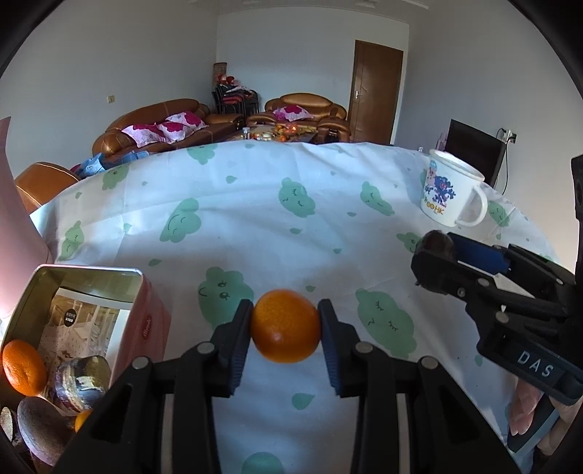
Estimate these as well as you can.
the orange tangerine located at (x=285, y=325) range from camera - 9.7 cm
Distance (the spot at (x=211, y=112), the brown fruit located at (x=435, y=243)) - 431.7 cm
closer: the spot at (x=226, y=230) or the open pink tin located at (x=151, y=325) - The open pink tin located at (x=151, y=325)
farther from camera (the spot at (x=211, y=112) vs the brown fruit located at (x=435, y=243)) - The spot at (x=211, y=112)
excess range of the spot at (x=192, y=90) relative to the spot at (x=188, y=141) - 76.3 cm
the spot at (x=224, y=306) z distance from camera - 16.2 cm
distance from camera to the spot at (x=123, y=117) - 169.4 cm
